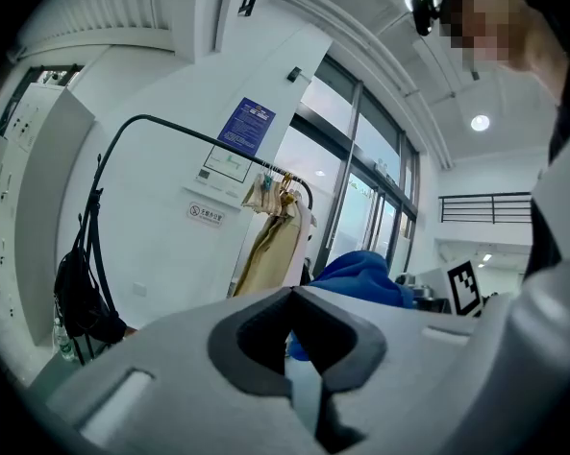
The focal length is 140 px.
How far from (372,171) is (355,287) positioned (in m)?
2.352

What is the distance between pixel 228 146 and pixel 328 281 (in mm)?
683

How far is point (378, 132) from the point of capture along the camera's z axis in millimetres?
2180

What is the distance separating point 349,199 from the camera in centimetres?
184.4

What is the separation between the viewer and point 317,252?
1.686 metres

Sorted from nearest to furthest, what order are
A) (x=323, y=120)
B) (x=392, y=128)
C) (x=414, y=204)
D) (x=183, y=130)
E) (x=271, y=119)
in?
(x=183, y=130)
(x=271, y=119)
(x=323, y=120)
(x=392, y=128)
(x=414, y=204)

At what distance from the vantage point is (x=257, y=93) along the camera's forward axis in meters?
0.938

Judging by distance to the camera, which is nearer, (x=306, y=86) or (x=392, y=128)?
(x=306, y=86)

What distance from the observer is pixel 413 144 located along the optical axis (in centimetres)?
267.3

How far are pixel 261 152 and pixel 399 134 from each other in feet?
12.239

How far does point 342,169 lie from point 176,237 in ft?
6.310

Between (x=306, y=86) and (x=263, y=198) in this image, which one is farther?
(x=306, y=86)

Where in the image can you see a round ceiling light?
[479, 123]

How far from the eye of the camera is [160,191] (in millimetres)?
799

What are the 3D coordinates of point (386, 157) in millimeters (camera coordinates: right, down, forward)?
(2008, -1368, 2296)

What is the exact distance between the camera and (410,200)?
278.8 centimetres

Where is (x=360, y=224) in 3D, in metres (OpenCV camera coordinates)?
(1.114, -0.041, 1.969)

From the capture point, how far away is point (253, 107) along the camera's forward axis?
0.944 metres
